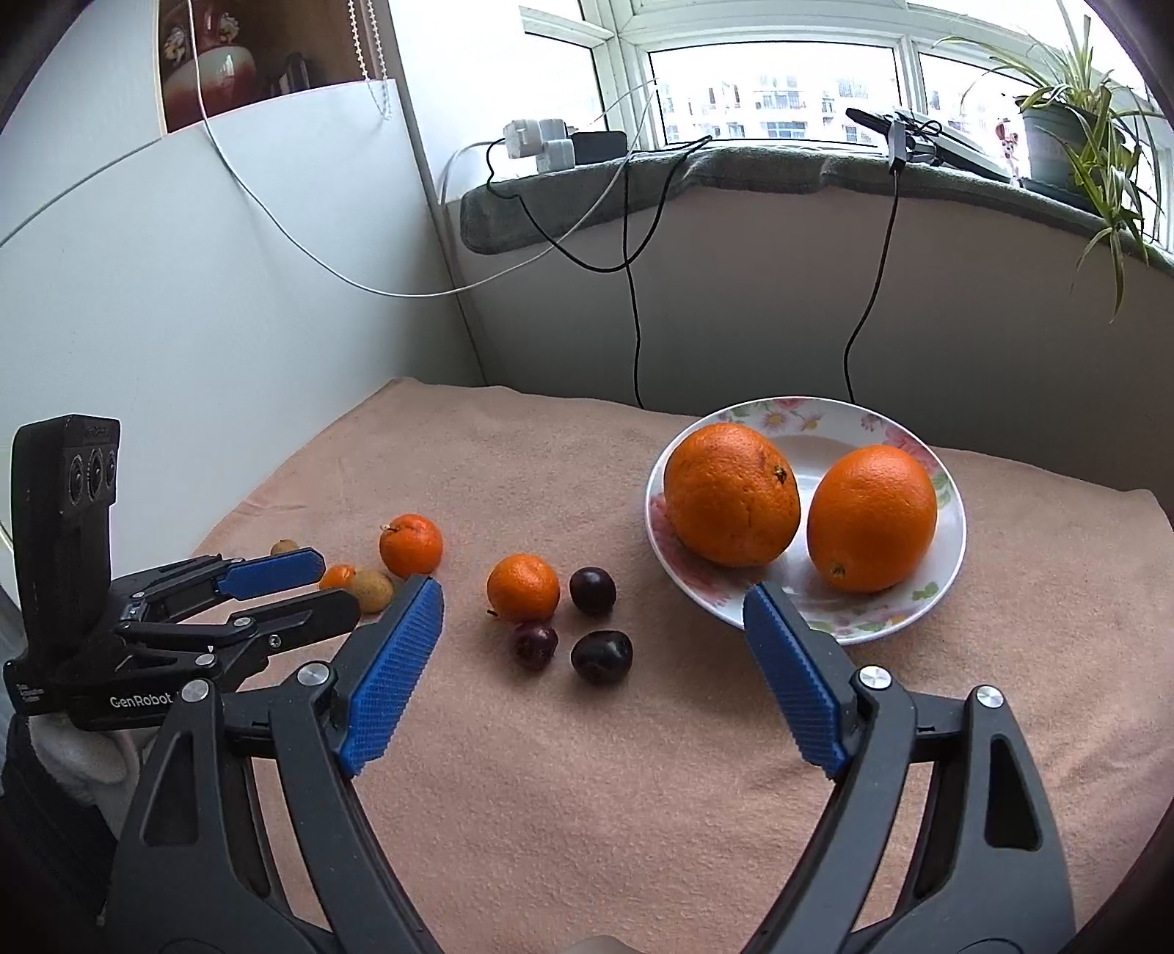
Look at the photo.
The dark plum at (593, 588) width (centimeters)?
2.3 cm
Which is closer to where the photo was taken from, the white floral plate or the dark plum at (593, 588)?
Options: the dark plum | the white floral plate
the dark plum
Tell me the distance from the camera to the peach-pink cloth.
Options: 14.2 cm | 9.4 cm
14.2 cm
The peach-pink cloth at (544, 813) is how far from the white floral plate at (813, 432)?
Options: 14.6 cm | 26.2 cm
26.2 cm
